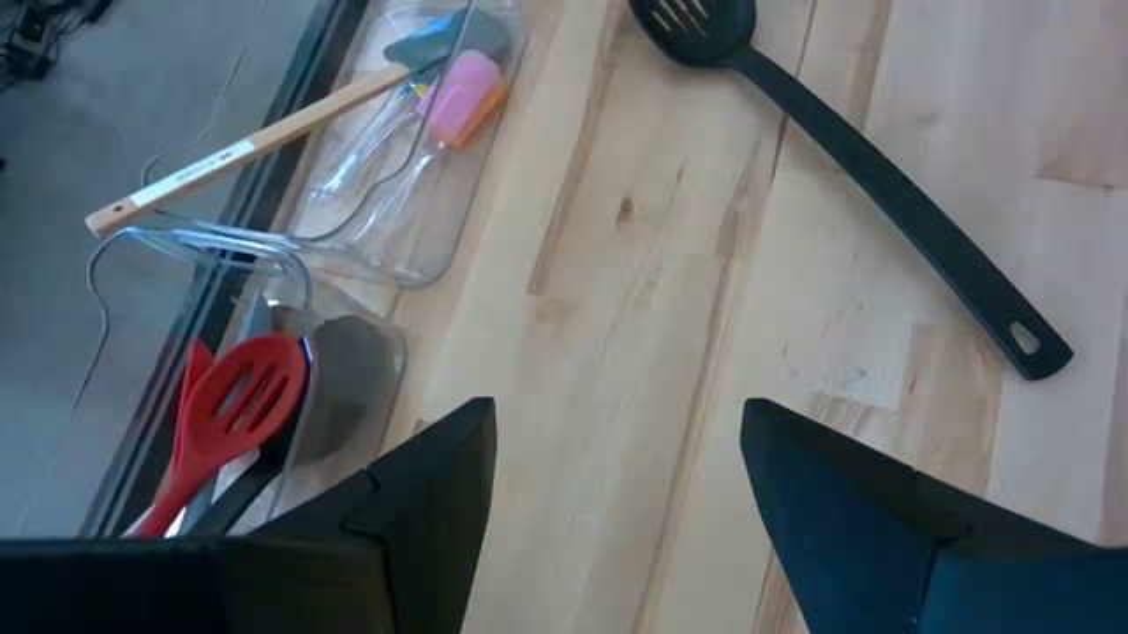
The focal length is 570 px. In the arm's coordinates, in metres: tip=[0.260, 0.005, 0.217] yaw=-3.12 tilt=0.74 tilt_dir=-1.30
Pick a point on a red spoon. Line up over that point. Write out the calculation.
Red spoon: at (256, 377)
Spot straight below the gripper: (680, 496)
Offset right in the picture ≈ -0.245 m
Offset up in the picture ≈ 0.071 m
Picture right, in the arm's axes = (cos(yaw), sin(yaw)) = (cos(-3.12), sin(-3.12)) = (-1.000, -0.022)
Picture up, in the arm's axes = (-sin(yaw), cos(yaw)) = (0.022, -1.000)
Move = offset right × picture right + offset up × picture up = -0.245 × (-1.000, -0.022) + 0.071 × (0.022, -1.000) = (0.247, -0.066) m
Target = tip + move = (0.260, 0.005) + (0.247, -0.066) = (0.507, -0.061) m
Distance to move = √(0.247² + (-0.066)²) = 0.256 m
Lined up before moving (within 0.02 m)? 0.256 ≥ 0.02, so no
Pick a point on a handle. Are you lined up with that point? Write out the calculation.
Handle: at (1035, 349)
Spot straight below the gripper: (680, 496)
Offset right in the picture ≈ 0.175 m
Offset up in the picture ≈ 0.063 m
Picture right, in the arm's axes = (cos(yaw), sin(yaw)) = (cos(-3.12), sin(-3.12)) = (-1.000, -0.022)
Picture up, in the arm's axes = (-sin(yaw), cos(yaw)) = (0.022, -1.000)
Move = offset right × picture right + offset up × picture up = 0.175 × (-1.000, -0.022) + 0.063 × (0.022, -1.000) = (-0.174, -0.067) m
Target = tip + move = (0.260, 0.005) + (-0.174, -0.067) = (0.086, -0.062) m
Distance to move = √((-0.174)² + (-0.067)²) = 0.186 m
Lined up (within 0.02 m)? 0.186 ≥ 0.02, so no
